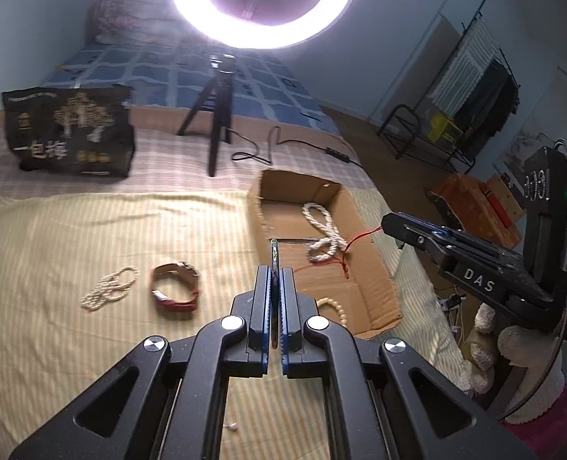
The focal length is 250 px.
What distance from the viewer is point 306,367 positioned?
70mm

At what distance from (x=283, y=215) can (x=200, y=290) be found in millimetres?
185

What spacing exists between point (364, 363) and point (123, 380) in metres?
0.072

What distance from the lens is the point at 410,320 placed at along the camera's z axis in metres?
0.385

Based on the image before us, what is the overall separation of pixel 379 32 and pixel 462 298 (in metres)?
1.862

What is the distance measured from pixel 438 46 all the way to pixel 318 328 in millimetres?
2591

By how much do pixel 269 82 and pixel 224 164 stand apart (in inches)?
24.78

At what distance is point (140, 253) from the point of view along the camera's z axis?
0.901ft

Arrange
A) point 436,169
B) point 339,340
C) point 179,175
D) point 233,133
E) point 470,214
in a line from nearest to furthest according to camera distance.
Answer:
point 339,340
point 179,175
point 233,133
point 470,214
point 436,169

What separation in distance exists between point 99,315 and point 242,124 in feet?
1.621

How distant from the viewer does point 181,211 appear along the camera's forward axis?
334 millimetres

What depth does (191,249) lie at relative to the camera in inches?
12.20

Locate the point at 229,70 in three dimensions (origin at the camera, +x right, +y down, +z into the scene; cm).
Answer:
(-8.2, -24.6, 32.4)

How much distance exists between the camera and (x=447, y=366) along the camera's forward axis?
356 millimetres

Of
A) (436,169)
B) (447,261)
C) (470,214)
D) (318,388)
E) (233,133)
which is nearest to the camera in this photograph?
(447,261)

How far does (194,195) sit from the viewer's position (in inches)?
13.84

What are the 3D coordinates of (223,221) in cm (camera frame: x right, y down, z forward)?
(-8.7, -1.3, 35.6)

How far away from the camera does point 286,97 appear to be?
82.0 centimetres

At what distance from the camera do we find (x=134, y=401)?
1.70 inches

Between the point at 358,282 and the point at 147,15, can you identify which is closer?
the point at 358,282

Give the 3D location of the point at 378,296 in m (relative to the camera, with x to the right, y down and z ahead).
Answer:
(0.143, 0.102, 0.348)

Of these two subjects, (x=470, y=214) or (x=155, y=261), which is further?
(x=470, y=214)

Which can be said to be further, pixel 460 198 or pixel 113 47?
pixel 460 198
